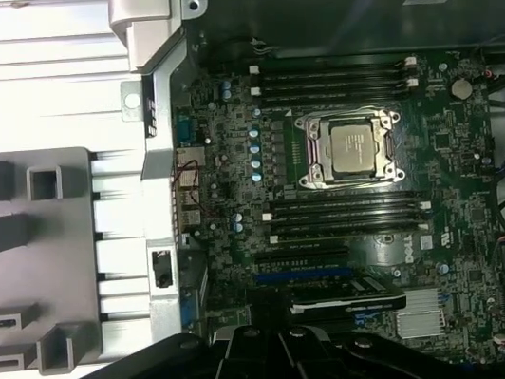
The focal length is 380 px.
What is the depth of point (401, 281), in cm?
35.9
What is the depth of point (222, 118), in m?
0.359
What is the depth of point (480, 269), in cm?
36.1
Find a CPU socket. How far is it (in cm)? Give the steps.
Position in the image: (349, 151)
Opposite edges: (307, 152), (392, 145)
Size in the image = √((392 − 307)² + (152 − 145)²) = 85 px
Actual size ≈ 8.2 cm
Depth = focal length × actual size / size in the image = 380 × 8.2 / 85 = 36.7 cm
